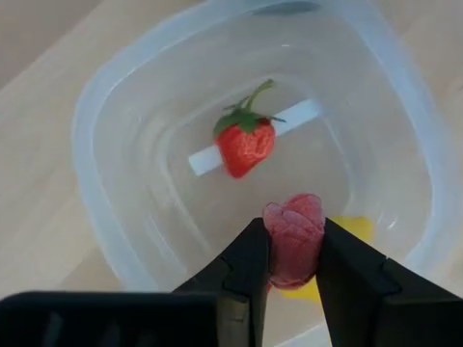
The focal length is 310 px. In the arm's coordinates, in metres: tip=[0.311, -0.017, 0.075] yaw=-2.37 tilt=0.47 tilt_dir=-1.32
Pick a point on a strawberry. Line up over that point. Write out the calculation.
Strawberry: pixel (245, 146)
Going straight down, the gripper lands at: (237, 214)
Error right in the image ≈ -0.003 m
Error up in the image ≈ 0.037 m
Image right, in the arm's axes = (cos(yaw), sin(yaw)) = (cos(-2.37), sin(-2.37)) = (-0.717, -0.697)
Image up, in the arm's axes = (-sin(yaw), cos(yaw)) = (0.697, -0.717)
Move = error right × image right + error up × image up = -0.003 × (-0.717, -0.697) + 0.037 × (0.697, -0.717) = (0.028, -0.024) m
Goal = tip + move = (0.311, -0.017) + (0.028, -0.024) = (0.339, -0.041) m
Length of the move = √(0.028² + (-0.024)²) = 0.037 m
Already lined up (within 0.02 m)? 0.037 ≥ 0.02, so no
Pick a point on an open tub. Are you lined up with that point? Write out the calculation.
Open tub: pixel (125, 87)
Going straight down, the gripper lands at: (237, 214)
Error right in the image ≈ -0.066 m
Error up in the image ≈ 0.075 m
Image right, in the arm's axes = (cos(yaw), sin(yaw)) = (cos(-2.37), sin(-2.37)) = (-0.717, -0.697)
Image up, in the arm's axes = (-sin(yaw), cos(yaw)) = (0.697, -0.717)
Move = error right × image right + error up × image up = -0.066 × (-0.717, -0.697) + 0.075 × (0.697, -0.717) = (0.100, -0.008) m
Goal = tip + move = (0.311, -0.017) + (0.100, -0.008) = (0.411, -0.025) m
Length of the move = √(0.100² + (-0.008)²) = 0.100 m
Lined up (within 0.02 m)? 0.100 ≥ 0.02, so no
